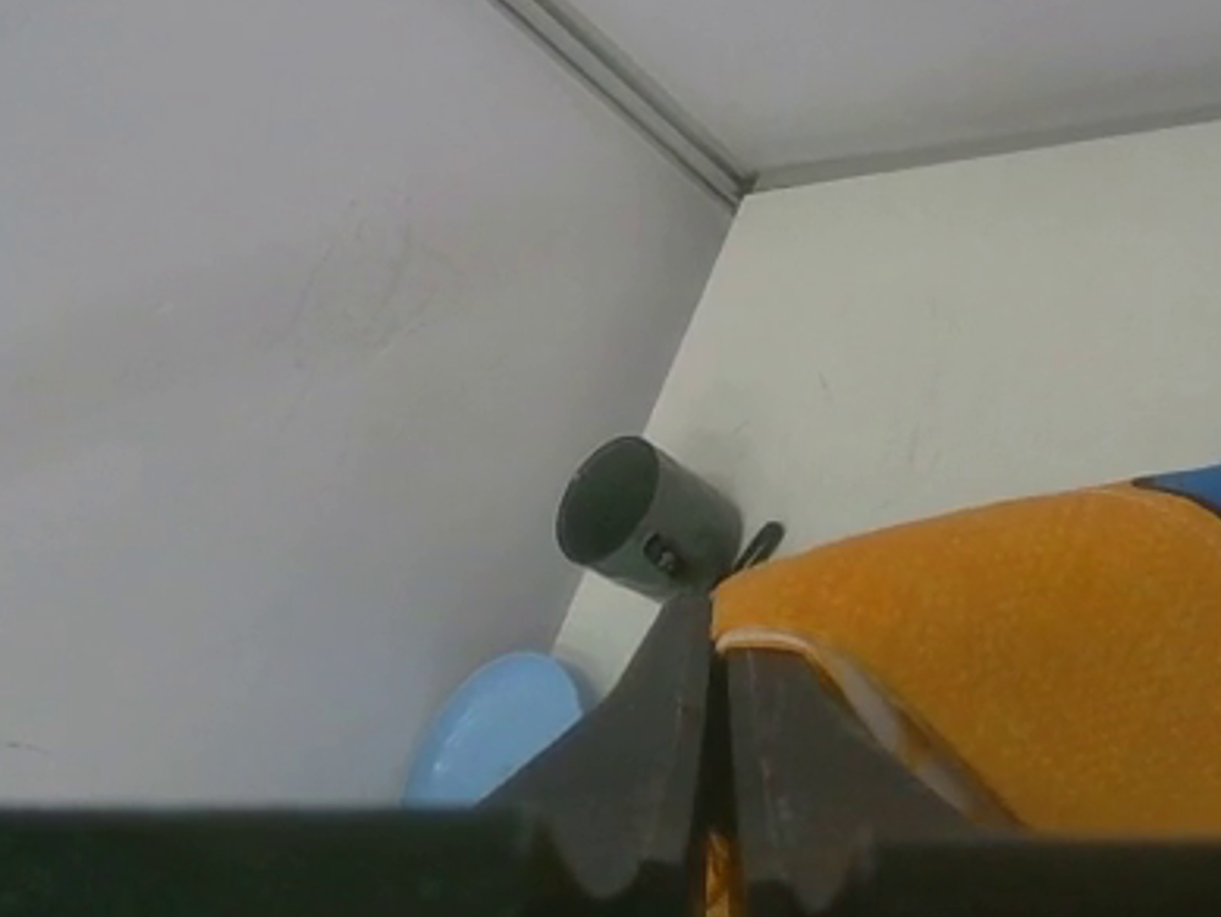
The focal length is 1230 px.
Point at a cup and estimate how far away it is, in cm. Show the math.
Position in the image: (645, 526)
Edge pixels: (615, 580), (688, 470)
Size in pixels = √((688 − 615)² + (580 − 470)²) = 132 px
Physical size ≈ 8.1 cm
Depth = focal length × physical size ÷ size in pixels = 1230 × 8.1 ÷ 132 = 75.5 cm
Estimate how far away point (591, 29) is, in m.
0.908
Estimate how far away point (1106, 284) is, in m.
0.701
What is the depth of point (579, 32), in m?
0.909
